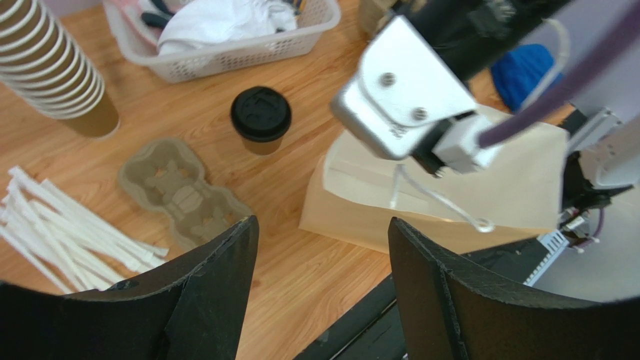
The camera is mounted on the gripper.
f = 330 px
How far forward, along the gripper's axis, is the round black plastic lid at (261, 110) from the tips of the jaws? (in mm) About 293 millimetres, forward only.
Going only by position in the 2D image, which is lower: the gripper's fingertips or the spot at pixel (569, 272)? In the 2D image, the spot at pixel (569, 272) appears lower than the gripper's fingertips.
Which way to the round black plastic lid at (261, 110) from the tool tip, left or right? Left for the round black plastic lid at (261, 110).
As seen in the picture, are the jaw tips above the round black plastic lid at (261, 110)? No.
